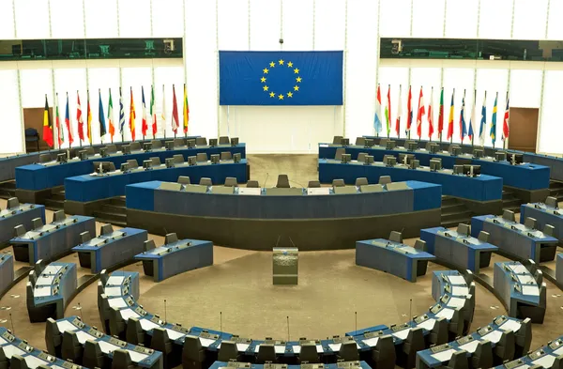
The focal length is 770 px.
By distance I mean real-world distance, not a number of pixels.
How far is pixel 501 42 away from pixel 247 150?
11.4 m

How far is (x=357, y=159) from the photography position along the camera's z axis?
27.9m

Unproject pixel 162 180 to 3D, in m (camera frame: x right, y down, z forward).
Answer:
(-3.85, -0.12, 24.95)

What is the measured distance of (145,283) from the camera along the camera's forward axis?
19.1 m

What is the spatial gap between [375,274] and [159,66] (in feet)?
54.3

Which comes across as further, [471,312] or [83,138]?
[83,138]

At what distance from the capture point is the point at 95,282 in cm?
1894

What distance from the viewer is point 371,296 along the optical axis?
60.0ft

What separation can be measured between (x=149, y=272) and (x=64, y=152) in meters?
7.94

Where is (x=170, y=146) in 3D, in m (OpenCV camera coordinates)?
(-4.04, -1.40, 27.91)

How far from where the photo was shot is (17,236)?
19.7 metres

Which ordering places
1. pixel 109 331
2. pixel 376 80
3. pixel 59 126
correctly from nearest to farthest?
pixel 109 331, pixel 59 126, pixel 376 80

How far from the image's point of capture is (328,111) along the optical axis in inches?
1275

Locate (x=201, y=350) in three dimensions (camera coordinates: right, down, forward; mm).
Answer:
(-1443, 2986, 13820)

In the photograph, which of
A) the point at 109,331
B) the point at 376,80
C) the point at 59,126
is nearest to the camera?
the point at 109,331

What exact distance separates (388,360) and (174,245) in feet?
25.6

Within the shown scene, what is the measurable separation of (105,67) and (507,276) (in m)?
20.6

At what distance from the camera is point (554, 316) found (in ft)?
55.2

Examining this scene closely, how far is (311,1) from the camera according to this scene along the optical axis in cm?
3197

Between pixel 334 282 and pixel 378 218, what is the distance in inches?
131

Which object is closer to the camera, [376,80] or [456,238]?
[456,238]

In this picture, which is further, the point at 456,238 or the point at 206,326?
the point at 456,238

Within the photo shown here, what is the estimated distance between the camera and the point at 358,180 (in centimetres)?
2320
